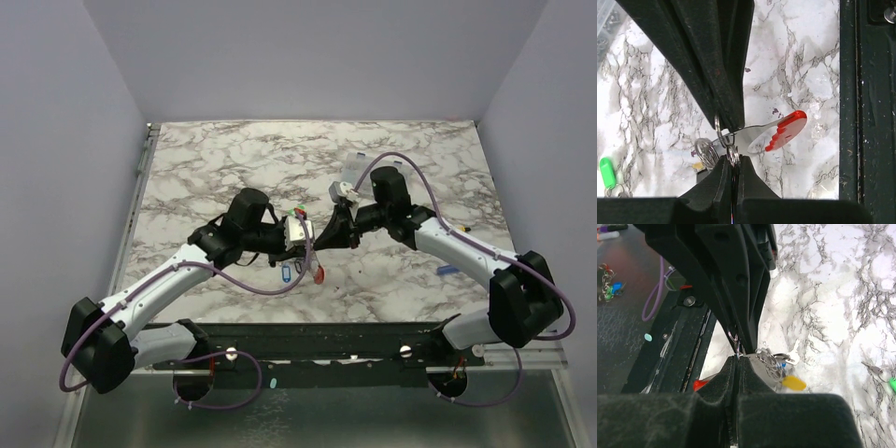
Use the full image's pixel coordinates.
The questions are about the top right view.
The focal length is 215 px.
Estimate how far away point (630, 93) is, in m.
0.344
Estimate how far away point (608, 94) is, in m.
0.347
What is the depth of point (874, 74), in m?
0.319
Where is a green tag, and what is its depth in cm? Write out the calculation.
Pixel: (607, 171)
Endpoints: (603, 157), (612, 189)
Size in the image = sqrt((612 - 603)^2 + (189 - 157)^2) = 33 px
Physical size: about 5.0 cm
Distance = focal length * physical size / size in the image = 215 * 5.0 / 33 = 32.6 cm
